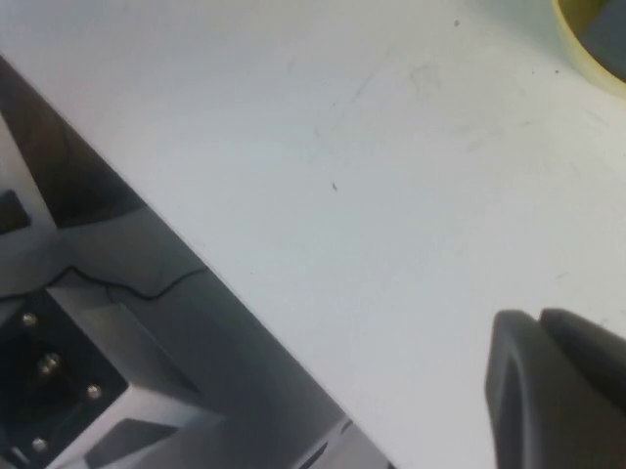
What's the depth to the spot at pixel <490, 35>? In m, please. Digits only. 0.266
What's the depth to the spot at pixel <424, 280>? In m, please. Digits only. 0.270
What's the depth to the spot at pixel <540, 339>? In m, please. Digits only. 0.099
What's the depth to the spot at pixel <419, 165>? In m, please. Digits only. 0.270
